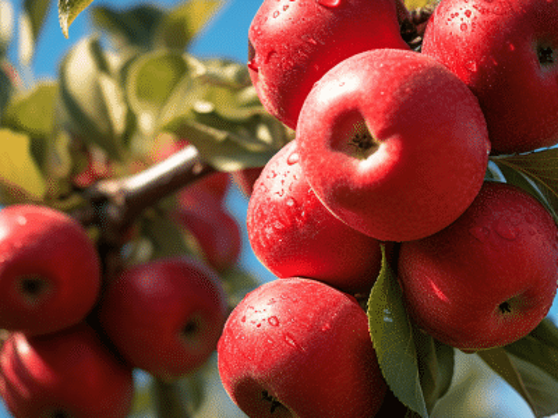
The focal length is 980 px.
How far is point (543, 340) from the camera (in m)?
0.452
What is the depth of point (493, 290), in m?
0.366
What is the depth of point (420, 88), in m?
0.349
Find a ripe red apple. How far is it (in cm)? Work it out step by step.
Location: (392, 144)
Edges: (328, 71), (458, 216)
Span in pixels = √((458 - 328)² + (216 - 71)²) = 195 px
Real span ≈ 7.0 cm
Depth = focal length · real span / span in pixels = 980 · 7.0 / 195 = 35.2 cm
